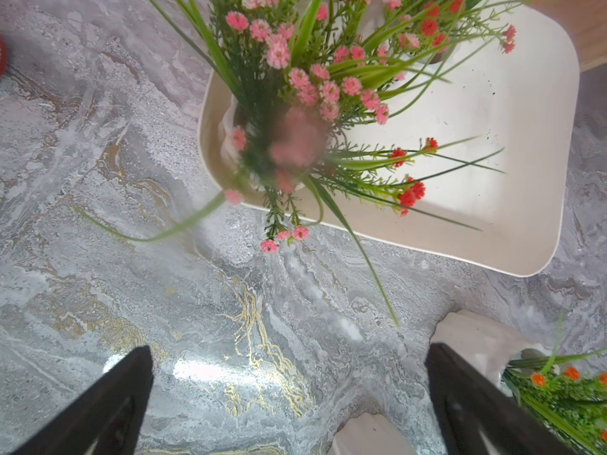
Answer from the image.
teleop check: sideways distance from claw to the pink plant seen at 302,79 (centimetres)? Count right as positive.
0.5
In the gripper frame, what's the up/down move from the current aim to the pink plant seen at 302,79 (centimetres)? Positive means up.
7.4
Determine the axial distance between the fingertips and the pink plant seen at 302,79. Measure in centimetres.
7.7
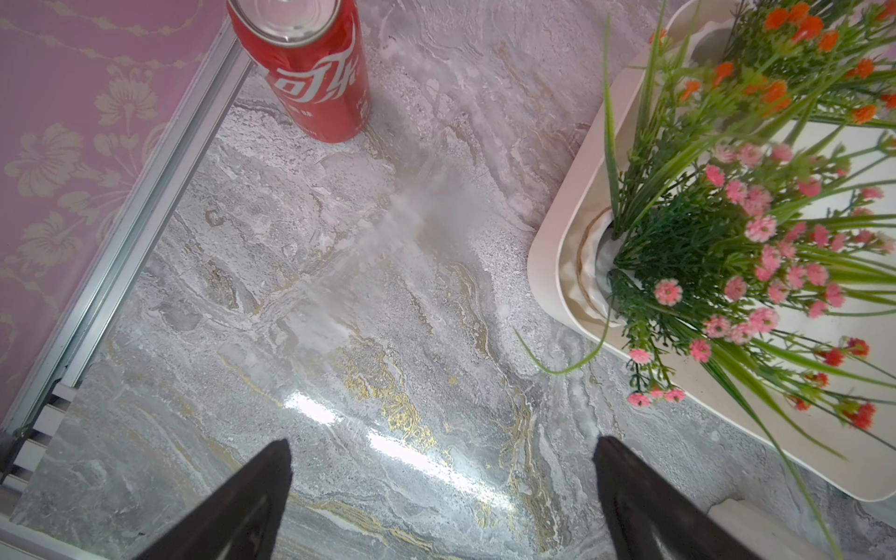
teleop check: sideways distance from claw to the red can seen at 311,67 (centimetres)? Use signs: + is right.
-6.9
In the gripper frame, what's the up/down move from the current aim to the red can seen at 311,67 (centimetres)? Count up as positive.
10.4
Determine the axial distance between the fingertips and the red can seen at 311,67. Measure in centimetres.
12.8
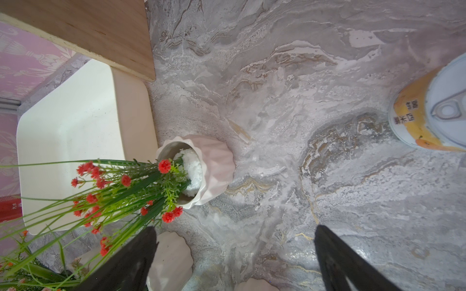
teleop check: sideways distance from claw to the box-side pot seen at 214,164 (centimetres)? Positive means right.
-2.5
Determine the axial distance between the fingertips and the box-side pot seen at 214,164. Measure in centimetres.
11.1
